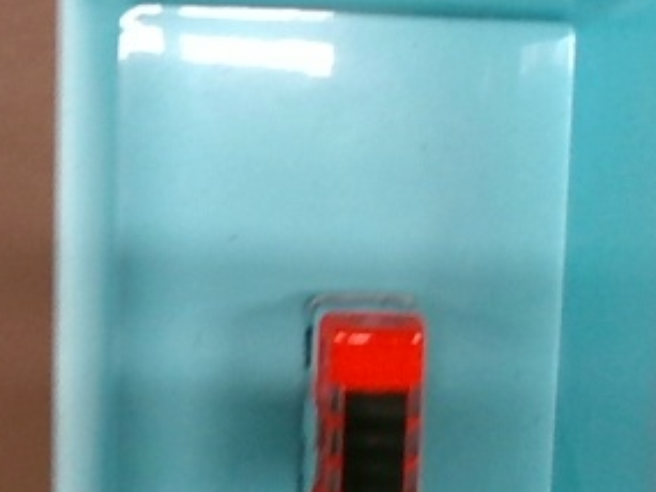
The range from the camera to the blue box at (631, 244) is 38.5 centimetres.
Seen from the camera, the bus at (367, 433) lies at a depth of 38.6 centimetres.
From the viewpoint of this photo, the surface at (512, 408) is 45.3 centimetres away.
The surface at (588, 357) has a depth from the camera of 42.2 centimetres.
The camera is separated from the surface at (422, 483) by 45.2 centimetres.
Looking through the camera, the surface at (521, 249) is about 44.5 centimetres away.
